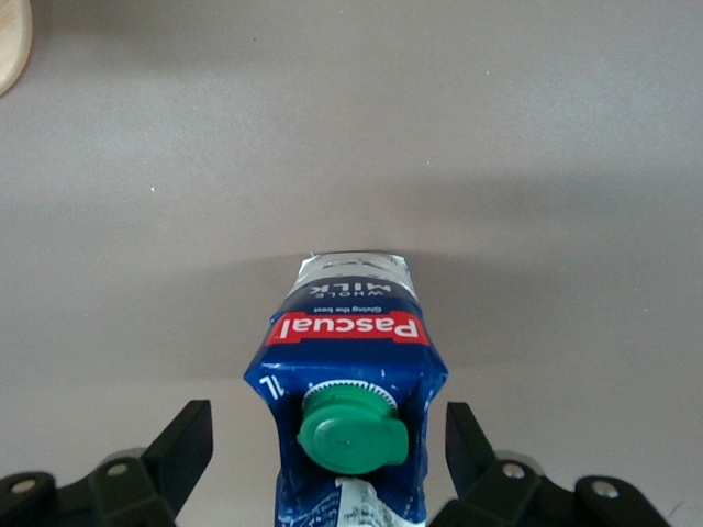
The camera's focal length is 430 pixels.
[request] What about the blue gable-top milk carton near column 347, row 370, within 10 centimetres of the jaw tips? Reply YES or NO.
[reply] YES
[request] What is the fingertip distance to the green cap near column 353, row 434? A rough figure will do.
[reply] 4 centimetres
